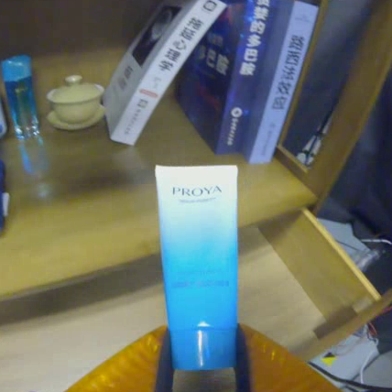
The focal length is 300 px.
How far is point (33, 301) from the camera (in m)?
0.304
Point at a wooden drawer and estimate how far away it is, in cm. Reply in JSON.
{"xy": [43, 344], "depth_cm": 27.1}
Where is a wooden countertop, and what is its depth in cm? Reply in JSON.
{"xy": [90, 224], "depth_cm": 27.4}
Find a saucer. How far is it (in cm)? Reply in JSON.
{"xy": [89, 123], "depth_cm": 38.4}
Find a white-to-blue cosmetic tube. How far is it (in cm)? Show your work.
Location: (198, 261)
Opposite edges: (163, 268), (238, 266)
Span in the image = √((238 − 163)² + (268 − 266)²) = 75 px
Physical span ≈ 3.5 cm
Distance from the camera = focal length × physical span ÷ span in the image = 300 × 3.5 ÷ 75 = 14.0 cm
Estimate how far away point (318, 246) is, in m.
0.341
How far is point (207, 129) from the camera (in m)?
0.390
